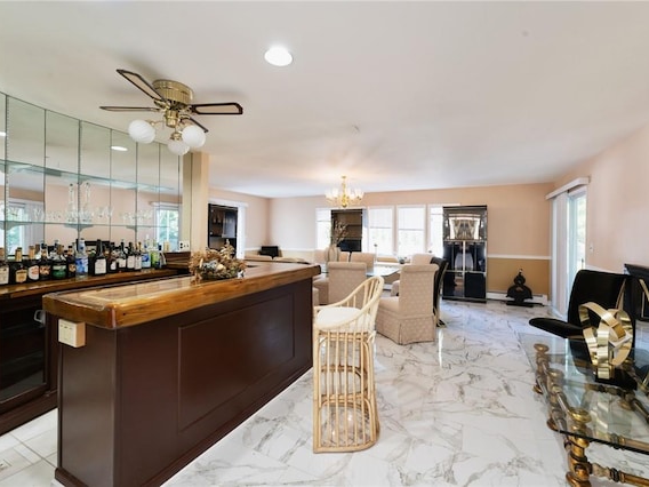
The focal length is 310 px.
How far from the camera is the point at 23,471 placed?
1747 millimetres

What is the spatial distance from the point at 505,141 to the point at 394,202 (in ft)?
12.9

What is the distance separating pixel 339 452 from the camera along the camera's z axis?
74.5 inches

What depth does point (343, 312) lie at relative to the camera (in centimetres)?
214

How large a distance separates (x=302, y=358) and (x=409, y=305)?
1.58 meters

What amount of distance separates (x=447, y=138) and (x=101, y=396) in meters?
3.56

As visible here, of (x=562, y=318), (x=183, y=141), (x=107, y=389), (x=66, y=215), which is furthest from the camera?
(x=562, y=318)

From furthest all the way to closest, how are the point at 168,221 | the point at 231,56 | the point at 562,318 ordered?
the point at 562,318 > the point at 168,221 > the point at 231,56

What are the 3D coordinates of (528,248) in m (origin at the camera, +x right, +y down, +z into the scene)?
(4.09, 0.10, 6.25)

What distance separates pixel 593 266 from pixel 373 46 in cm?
402

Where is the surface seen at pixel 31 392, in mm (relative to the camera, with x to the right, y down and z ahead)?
(-2090, 1063, 2223)

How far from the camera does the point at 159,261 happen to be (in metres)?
3.28

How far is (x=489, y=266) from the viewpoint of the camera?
6.56 meters

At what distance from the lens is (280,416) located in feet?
7.45

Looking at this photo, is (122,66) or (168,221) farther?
(168,221)

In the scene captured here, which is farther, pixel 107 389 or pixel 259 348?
pixel 259 348

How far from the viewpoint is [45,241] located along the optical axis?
105 inches

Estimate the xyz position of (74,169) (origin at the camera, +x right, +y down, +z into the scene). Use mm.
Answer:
(-2318, -684, 2894)

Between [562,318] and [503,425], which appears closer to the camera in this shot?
[503,425]

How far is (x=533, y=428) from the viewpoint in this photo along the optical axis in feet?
7.02

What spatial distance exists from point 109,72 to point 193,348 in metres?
1.89

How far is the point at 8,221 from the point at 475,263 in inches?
264

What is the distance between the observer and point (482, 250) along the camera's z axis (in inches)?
244
